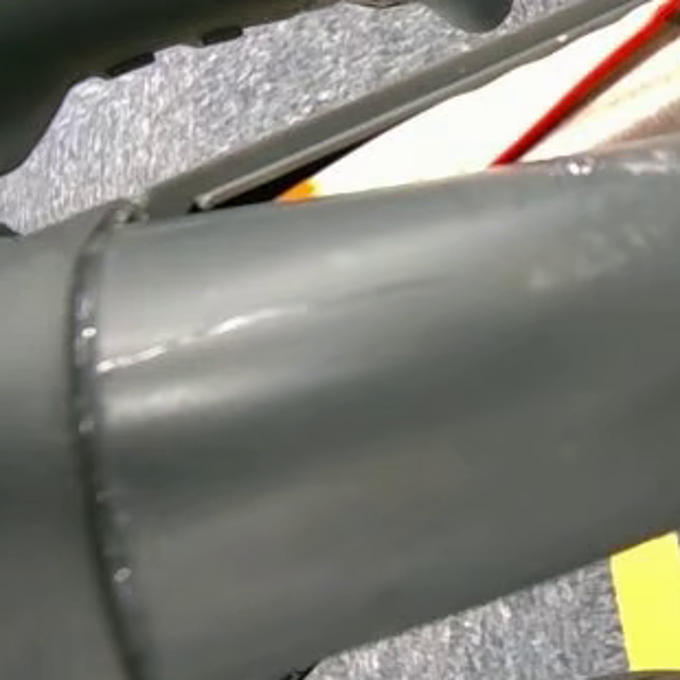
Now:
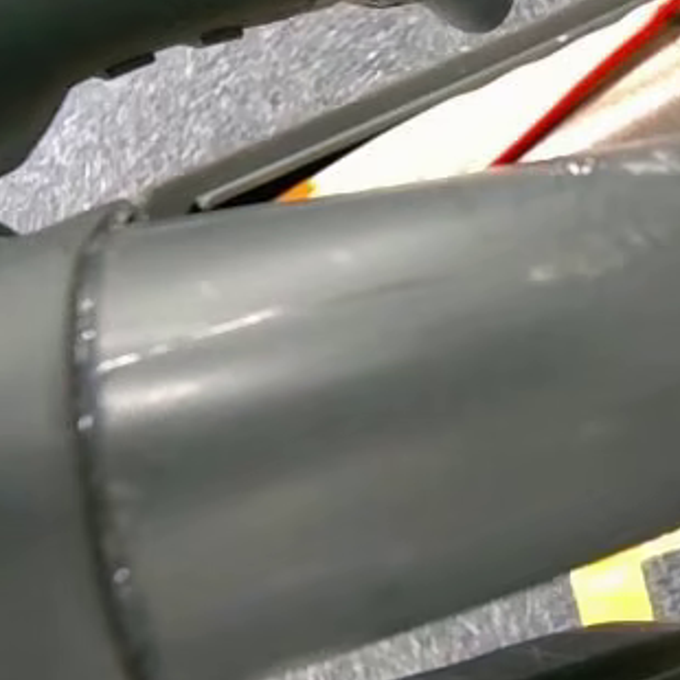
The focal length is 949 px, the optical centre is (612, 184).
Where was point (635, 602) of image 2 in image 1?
[670, 558]
